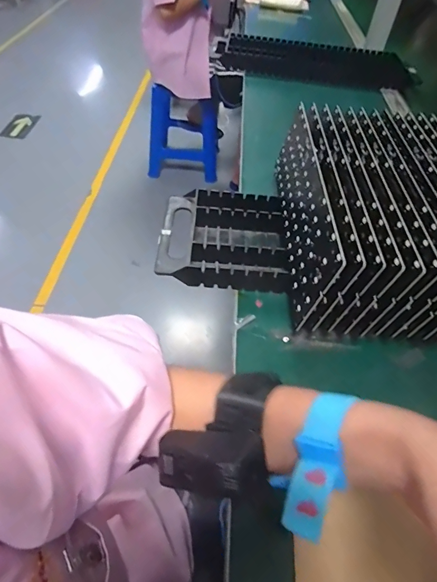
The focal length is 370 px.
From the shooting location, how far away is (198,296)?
131.0cm

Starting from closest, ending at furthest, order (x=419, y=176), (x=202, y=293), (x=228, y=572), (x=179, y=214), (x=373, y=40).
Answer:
(x=228, y=572)
(x=419, y=176)
(x=179, y=214)
(x=373, y=40)
(x=202, y=293)

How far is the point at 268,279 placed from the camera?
408 mm

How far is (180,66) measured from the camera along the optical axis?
146.1cm

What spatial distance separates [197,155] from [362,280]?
1.63m

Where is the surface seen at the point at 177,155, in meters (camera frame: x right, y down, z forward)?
(-0.191, -0.625, 1.708)

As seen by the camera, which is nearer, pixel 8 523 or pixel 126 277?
pixel 8 523

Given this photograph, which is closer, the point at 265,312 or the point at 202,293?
the point at 265,312

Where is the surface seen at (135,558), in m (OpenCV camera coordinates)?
(-0.083, 0.269, 0.373)

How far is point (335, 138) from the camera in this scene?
411 mm

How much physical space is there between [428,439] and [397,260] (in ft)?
0.51

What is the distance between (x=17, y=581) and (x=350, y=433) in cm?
17.9

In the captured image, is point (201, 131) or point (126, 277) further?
point (201, 131)

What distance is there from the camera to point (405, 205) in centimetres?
34.0

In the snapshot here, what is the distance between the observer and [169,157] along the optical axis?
5.591 feet

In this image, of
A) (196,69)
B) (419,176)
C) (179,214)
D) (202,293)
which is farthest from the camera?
(196,69)

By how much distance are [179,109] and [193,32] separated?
910 mm

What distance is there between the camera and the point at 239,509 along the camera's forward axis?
265mm

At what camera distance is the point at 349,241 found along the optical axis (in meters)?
0.30

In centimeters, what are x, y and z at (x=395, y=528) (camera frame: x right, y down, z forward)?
(13.6, 18.3, 28.5)

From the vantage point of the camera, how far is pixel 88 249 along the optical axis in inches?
56.74

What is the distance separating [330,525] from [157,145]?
68.66 inches

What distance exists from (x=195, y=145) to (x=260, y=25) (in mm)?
657
